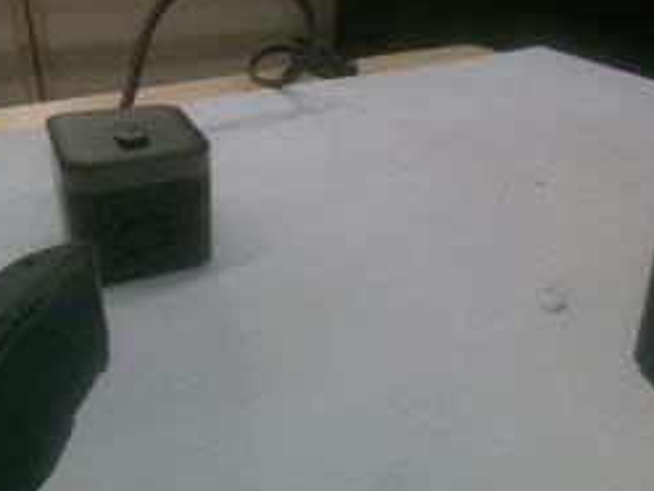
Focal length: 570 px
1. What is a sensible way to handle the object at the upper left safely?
Keep it dry, hold it by its body rather than pulling on its cord, and don't poke anything into its slots.
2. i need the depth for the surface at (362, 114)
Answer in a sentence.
Along the camera's viewing axis, the surface at (362, 114) is 44.0 centimeters out.
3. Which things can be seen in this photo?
A dark cube-shaped power socket with a cable, a white surface with a few dark marks, and dark gripper parts at the left and right edges.
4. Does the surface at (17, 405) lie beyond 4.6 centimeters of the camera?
yes
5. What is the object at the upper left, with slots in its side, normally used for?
It is normally used to supply mains power to devices plugged into it.
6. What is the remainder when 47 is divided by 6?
The remainder is 5.
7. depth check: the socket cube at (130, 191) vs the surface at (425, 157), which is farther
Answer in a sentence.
Comparing the socket cube at (130, 191) with the surface at (425, 157), the object at greater depth is the surface at (425, 157).
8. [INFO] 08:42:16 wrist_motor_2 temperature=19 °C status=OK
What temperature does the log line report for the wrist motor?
19 °C
